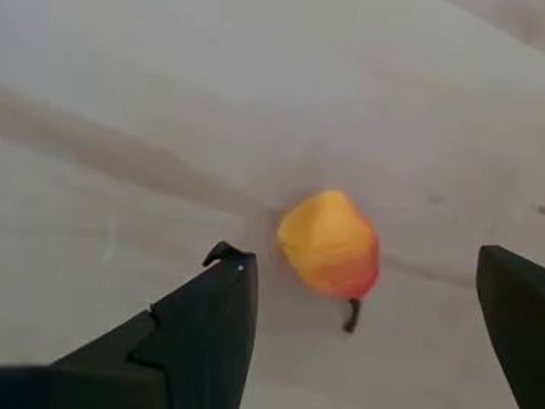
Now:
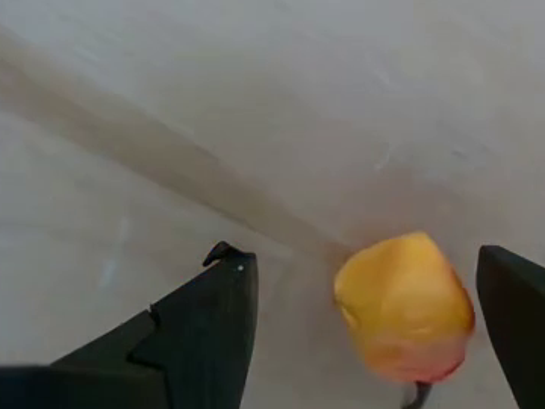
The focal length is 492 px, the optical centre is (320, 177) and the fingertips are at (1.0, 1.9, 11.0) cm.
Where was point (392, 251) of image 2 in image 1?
[316, 206]
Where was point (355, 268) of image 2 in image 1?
[290, 221]
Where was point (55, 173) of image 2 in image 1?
[58, 186]
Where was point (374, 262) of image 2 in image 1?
[304, 215]
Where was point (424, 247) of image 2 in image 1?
[339, 200]
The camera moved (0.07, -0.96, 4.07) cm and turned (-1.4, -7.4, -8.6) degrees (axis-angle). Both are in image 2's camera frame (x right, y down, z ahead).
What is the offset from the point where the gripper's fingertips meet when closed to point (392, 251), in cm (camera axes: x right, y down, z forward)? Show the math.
Match in image 1: (316, 206)
Lens distortion: small
With the camera's turn undone = (316, 206) rotated by (1.4, 7.4, 8.6) degrees = (376, 198)
Shift in y = 198 - 251 = -53 px
Pixels from centre = 198 - 177 = 21 px
Depth = (focal length × move down - pixels from centre × move ahead) / shift = (492 × (-0.96) - 21 × 4.07) / (-53) = (-472.32 - 85.47) / (-53) = -557.79 / (-53) = 10.5 cm
Right of the camera = (x - centre x) × depth / focal length = (392 - 320) × 10.5 / 492 = 1.5 cm
Down from the camera = (y - centre y) × depth / focal length = (251 - 177) × 10.5 / 492 = 1.6 cm
Offset = (right, down, depth) - fingertips = (1.5, 1.6, 10.5) - (1.0, 1.9, 11.0) = (0.5, -0.3, -0.5) cm
Between the fingers? yes
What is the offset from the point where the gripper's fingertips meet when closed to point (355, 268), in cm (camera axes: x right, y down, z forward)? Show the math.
Match in image 1: (290, 221)
Lens distortion: small
With the camera's turn undone = (290, 221) rotated by (1.4, 7.4, 8.6) degrees = (348, 209)
Shift in y = 209 - 268 = -59 px
Pixels from centre = 209 - 177 = 32 px
Depth = (focal length × move down - pixels from centre × move ahead) / shift = (492 × (-0.96) - 32 × 4.07) / (-59) = (-472.32 - 130.24) / (-59) = -602.56 / (-59) = 10.2 cm
Right of the camera = (x - centre x) × depth / focal length = (355 - 320) × 10.2 / 492 = 0.7 cm
Down from the camera = (y - centre y) × depth / focal length = (268 - 177) × 10.2 / 492 = 1.9 cm
Offset = (right, down, depth) - fingertips = (0.7, 1.9, 10.2) - (1.0, 1.9, 11.0) = (-0.3, 0.0, -0.8) cm
Between the fingers? yes
